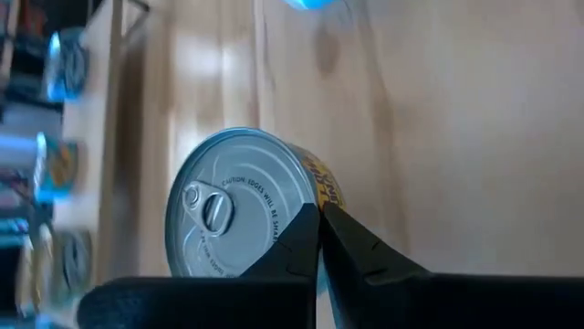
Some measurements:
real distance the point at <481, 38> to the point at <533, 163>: 5.9 centimetres.
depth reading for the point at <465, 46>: 13.5 centimetres.
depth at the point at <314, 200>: 10.7 centimetres.
